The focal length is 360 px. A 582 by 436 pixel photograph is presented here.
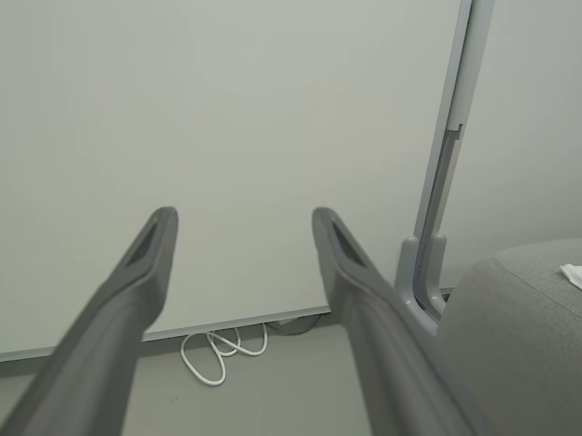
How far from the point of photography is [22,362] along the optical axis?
0.713 m

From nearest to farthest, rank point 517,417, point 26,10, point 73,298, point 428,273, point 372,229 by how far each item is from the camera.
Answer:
point 26,10 → point 517,417 → point 73,298 → point 372,229 → point 428,273

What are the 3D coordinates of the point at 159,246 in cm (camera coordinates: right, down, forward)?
(-3.3, 0.7, 8.7)

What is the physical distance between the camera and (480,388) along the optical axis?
0.577 m

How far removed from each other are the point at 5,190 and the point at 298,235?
0.534 meters

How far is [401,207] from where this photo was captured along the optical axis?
81.8cm

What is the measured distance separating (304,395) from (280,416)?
0.070 meters

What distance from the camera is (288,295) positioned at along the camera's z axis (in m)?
0.810

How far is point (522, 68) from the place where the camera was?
30.46 inches

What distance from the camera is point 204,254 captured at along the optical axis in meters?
0.696

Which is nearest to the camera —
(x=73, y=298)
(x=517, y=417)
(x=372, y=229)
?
(x=517, y=417)

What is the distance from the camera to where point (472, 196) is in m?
0.879

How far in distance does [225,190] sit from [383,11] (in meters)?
0.430

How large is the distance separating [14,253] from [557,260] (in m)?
0.870

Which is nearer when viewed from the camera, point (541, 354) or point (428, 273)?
point (541, 354)

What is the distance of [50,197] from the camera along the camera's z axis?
55.4cm

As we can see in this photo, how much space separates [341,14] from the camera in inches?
23.59

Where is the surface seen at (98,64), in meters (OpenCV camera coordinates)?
(-0.293, -0.235, 0.501)

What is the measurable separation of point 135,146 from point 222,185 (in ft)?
0.552

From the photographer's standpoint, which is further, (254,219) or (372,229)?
(372,229)

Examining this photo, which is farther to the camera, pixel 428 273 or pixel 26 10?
pixel 428 273

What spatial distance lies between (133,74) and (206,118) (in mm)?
133

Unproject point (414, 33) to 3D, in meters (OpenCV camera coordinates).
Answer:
(0.232, -0.345, 0.660)
